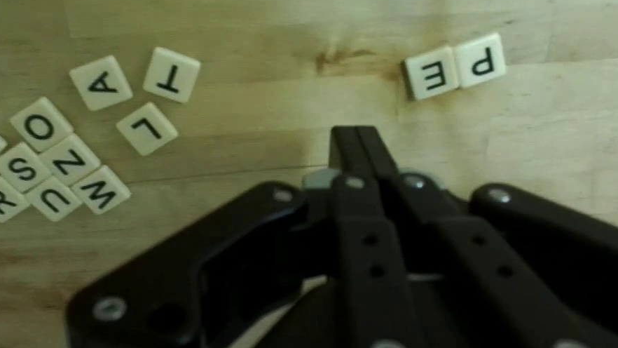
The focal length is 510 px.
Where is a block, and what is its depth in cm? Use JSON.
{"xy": [100, 83], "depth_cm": 20.3}
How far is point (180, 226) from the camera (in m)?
0.240
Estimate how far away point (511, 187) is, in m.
0.122
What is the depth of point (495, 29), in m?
0.204
